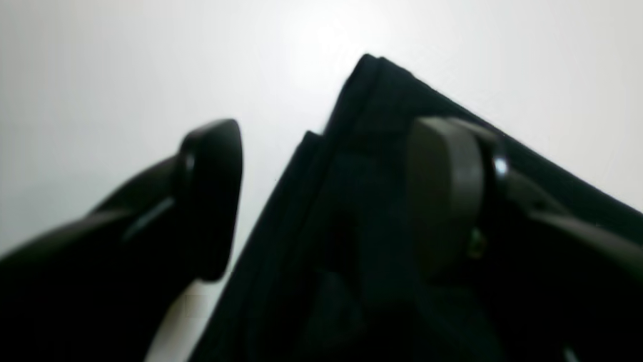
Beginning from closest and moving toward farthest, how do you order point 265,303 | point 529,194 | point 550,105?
point 529,194
point 265,303
point 550,105

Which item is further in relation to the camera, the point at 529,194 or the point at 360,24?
the point at 360,24

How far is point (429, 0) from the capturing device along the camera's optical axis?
0.194 meters

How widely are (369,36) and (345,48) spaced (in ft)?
0.047

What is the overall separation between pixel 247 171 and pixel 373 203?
55 millimetres

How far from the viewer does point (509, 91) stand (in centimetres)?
19.6

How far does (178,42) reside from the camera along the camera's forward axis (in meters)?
0.169

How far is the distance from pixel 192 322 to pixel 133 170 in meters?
0.065

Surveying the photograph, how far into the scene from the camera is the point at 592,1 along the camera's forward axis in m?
0.213

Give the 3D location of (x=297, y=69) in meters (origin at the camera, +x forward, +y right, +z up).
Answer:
(0.177, -0.011, 0.051)

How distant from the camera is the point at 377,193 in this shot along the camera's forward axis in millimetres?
154

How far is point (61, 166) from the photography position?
0.511 feet

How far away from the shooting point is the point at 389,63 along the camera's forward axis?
0.585ft

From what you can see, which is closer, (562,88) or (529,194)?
(529,194)

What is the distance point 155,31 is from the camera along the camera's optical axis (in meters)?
0.168

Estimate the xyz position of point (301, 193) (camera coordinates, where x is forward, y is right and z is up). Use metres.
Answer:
(0.152, -0.008, -0.005)

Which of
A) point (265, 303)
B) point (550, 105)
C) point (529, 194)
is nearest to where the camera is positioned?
point (529, 194)

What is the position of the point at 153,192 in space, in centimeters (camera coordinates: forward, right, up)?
(7.8, -3.3, -0.2)

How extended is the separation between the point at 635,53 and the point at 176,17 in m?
0.248

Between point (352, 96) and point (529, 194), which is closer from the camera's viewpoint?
point (529, 194)

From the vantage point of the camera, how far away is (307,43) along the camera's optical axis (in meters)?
0.179

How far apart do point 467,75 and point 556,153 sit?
0.203ft

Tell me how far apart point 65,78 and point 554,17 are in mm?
243
